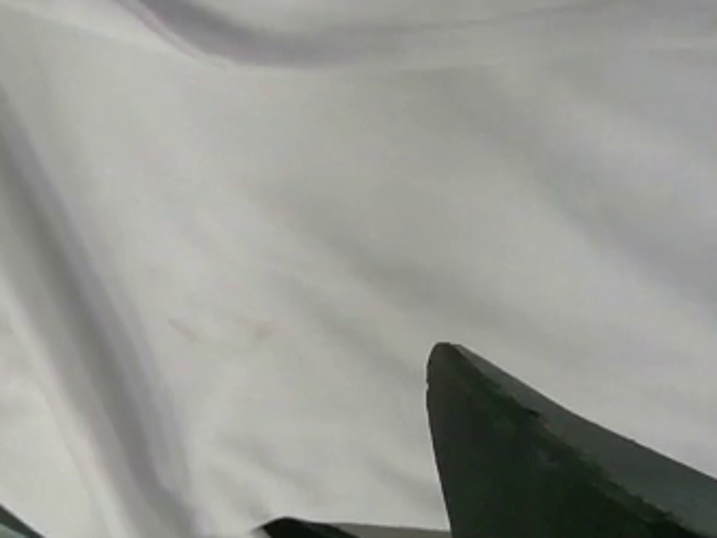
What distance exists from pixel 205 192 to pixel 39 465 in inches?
7.98

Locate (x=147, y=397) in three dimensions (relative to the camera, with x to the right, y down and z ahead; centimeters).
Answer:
(-9.2, 5.6, 35.8)

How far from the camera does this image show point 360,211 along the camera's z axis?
0.834 feet

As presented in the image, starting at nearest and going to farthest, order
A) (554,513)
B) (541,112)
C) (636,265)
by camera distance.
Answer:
(554,513) → (541,112) → (636,265)

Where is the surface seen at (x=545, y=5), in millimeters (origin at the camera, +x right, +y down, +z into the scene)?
(42, -60, 198)

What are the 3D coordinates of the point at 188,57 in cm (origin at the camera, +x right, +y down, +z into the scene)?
(-4.8, -6.0, 23.2)

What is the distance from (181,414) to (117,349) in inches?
1.61

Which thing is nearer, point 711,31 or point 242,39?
point 711,31

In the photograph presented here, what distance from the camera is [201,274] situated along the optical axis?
295 millimetres

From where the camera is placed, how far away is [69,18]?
234 millimetres

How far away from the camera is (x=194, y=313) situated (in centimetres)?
31.0

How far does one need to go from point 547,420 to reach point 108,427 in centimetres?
26.8

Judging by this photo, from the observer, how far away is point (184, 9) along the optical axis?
22.5cm

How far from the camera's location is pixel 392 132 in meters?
0.23

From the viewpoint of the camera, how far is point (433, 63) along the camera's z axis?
8.46 inches

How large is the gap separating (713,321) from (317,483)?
0.18 metres

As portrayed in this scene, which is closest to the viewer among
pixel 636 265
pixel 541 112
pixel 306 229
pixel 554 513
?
pixel 554 513

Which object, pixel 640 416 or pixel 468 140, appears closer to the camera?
pixel 468 140

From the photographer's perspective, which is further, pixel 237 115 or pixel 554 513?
pixel 237 115

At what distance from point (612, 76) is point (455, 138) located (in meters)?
0.04

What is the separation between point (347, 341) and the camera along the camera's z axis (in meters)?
0.29

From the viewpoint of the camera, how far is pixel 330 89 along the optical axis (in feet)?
0.75

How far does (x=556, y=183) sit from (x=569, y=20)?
4.6 centimetres
